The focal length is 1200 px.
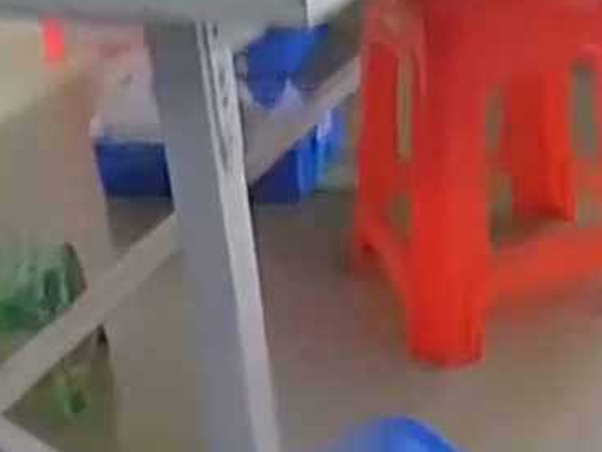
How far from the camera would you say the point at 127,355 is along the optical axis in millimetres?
1881

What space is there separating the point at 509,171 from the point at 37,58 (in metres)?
0.92

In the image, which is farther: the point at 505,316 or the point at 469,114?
the point at 505,316

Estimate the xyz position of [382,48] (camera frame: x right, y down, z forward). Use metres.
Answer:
(0.121, -0.262, 1.793)

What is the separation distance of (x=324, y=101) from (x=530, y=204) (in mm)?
570

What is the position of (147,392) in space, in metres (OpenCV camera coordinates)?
(-0.236, 0.258, 1.900)

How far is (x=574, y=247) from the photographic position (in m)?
1.75

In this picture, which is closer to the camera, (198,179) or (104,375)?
(198,179)

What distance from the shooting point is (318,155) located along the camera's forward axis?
2.23 metres

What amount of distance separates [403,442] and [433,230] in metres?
0.38

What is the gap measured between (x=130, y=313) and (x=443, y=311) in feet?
1.62

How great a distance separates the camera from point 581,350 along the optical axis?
1.74m

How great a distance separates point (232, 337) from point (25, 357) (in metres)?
0.67

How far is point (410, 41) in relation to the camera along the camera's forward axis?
5.765 feet

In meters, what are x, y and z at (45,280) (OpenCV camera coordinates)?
(-0.331, 0.072, 1.629)

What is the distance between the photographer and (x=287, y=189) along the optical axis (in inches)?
87.52

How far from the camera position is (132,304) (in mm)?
1865

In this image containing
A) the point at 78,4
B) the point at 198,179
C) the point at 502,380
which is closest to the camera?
the point at 198,179

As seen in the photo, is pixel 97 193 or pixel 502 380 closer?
pixel 502 380

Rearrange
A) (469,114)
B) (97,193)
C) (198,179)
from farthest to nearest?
1. (97,193)
2. (469,114)
3. (198,179)

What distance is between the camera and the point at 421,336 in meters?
1.71

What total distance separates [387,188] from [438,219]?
0.984 feet

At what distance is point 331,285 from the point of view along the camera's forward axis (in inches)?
83.05
